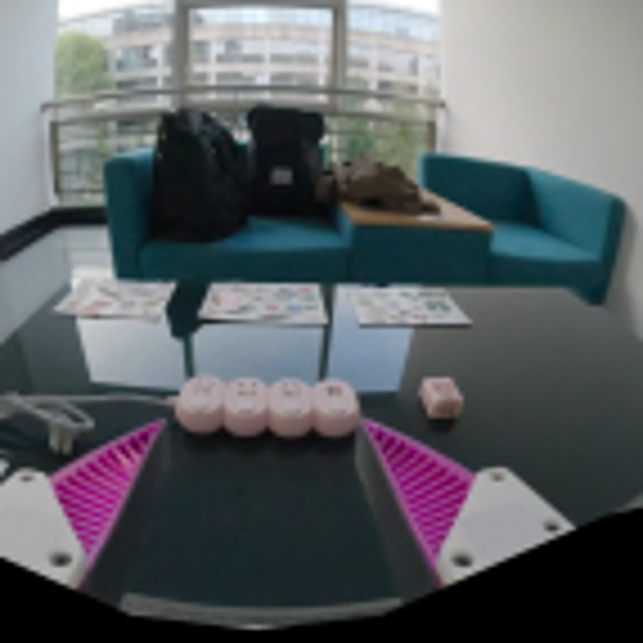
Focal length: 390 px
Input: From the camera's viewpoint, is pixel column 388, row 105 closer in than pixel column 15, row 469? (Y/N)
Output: N
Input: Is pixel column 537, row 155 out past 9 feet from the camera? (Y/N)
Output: N
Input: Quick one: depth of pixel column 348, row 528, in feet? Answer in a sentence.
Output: In this image, the depth of pixel column 348, row 528 is roughly 1.0 feet.
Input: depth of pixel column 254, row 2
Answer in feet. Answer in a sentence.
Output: Pixel column 254, row 2 has a depth from the camera of 7.7 feet.
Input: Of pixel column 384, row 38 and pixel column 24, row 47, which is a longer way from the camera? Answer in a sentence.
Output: When pixel column 384, row 38 and pixel column 24, row 47 are compared by camera distance, the farther is pixel column 384, row 38.
